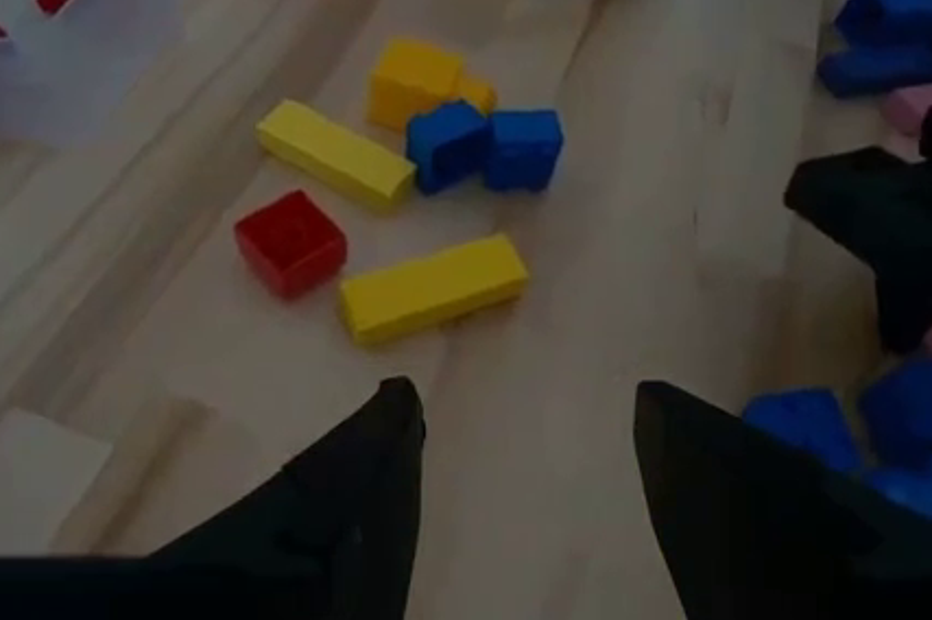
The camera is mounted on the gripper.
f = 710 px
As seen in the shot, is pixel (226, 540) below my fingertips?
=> Yes.
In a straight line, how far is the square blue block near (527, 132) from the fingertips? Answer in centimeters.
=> 22.7 cm.
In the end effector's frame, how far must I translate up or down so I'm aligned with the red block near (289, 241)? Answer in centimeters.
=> 2.0 cm down.
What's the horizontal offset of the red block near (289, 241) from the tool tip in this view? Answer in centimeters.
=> 8.3 cm left.
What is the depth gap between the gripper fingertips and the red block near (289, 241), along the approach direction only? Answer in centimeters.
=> 17.3 cm.
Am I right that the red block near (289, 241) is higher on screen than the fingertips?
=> Yes.
